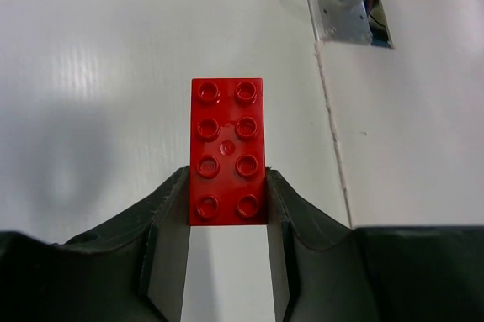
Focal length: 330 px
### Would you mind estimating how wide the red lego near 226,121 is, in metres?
0.030m.

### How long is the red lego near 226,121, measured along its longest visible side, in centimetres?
6.3cm.

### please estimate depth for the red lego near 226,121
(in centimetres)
14.2cm.

